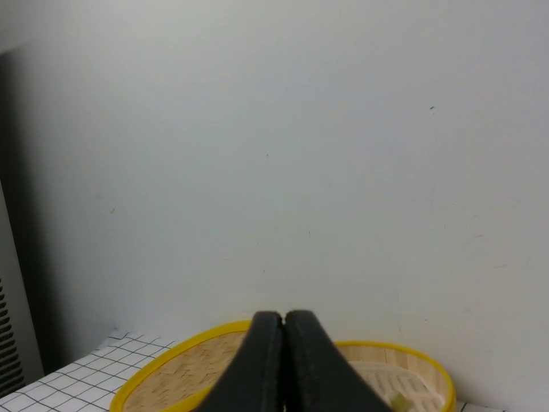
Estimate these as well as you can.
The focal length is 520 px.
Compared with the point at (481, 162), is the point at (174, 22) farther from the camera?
Yes
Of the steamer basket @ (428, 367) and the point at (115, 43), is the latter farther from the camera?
Yes
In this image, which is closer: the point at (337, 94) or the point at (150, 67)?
The point at (337, 94)
